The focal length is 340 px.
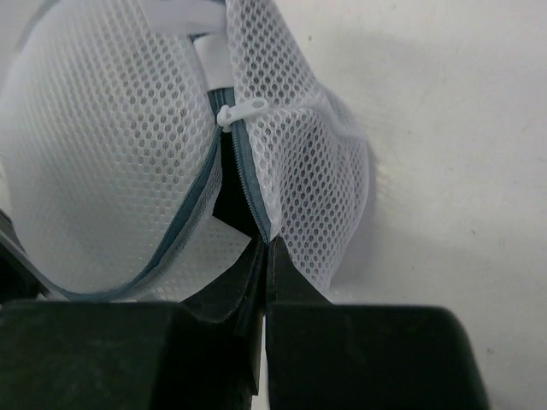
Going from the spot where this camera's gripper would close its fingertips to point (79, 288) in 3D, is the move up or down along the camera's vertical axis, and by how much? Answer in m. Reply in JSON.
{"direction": "down", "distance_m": 0.024}

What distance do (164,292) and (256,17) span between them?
0.440 feet

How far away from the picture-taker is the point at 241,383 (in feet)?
0.217

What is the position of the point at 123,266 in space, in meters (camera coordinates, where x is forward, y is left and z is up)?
(0.151, 0.071, -0.029)

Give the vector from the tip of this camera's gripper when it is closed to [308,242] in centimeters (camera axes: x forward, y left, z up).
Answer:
(1.2, -1.9, 0.0)

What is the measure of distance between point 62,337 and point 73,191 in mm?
137

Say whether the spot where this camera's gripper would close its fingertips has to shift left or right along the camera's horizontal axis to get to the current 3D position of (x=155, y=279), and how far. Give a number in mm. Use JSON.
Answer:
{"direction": "left", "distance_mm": 52}

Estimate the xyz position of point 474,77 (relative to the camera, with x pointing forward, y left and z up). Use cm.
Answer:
(21.6, -12.6, 8.2)

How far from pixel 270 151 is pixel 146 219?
0.060 metres

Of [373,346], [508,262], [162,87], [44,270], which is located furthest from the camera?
[508,262]

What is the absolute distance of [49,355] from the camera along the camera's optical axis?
0.101 ft

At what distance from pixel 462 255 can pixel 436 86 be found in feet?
0.369

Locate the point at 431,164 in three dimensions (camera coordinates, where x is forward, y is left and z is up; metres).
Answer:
(0.218, -0.098, 0.025)

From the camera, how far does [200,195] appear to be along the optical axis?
0.136 m

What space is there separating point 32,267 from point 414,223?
0.362 m

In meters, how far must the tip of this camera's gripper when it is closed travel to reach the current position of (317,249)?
0.030

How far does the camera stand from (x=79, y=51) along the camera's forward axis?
0.143 m

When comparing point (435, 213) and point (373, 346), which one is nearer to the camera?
point (373, 346)

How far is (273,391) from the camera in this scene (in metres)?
0.029

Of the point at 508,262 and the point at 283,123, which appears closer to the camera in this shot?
the point at 283,123

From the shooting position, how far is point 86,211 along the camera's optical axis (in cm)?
14.9

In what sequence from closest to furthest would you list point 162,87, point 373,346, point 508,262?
point 373,346
point 162,87
point 508,262

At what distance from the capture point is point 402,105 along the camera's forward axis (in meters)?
0.230

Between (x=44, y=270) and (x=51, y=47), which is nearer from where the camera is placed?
(x=51, y=47)

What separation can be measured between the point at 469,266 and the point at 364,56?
0.161 meters

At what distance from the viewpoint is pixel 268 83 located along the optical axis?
14.5cm

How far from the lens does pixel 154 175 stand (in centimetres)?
13.8
